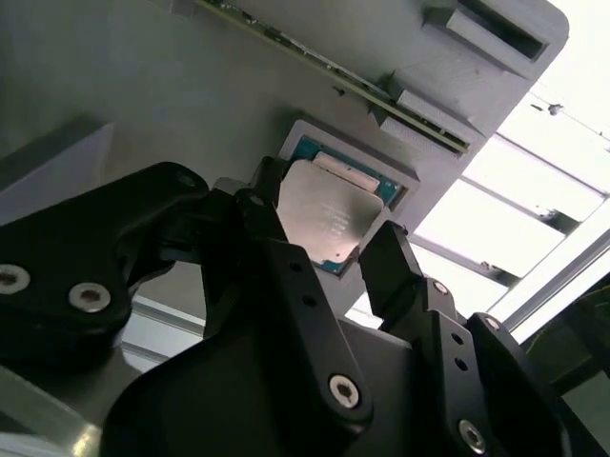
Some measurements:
Tell me how far into the scene the spot at pixel <491, 228> sits, measured from the camera. Roughly is fine.

~7 in.

Find the distance between the spot at pixel <500, 89> and the camera. Roughly is fine.

~6 in.

how far away is the spot at pixel <38, 76> from the camera in this shot
Roughly is fine.

~6 in.

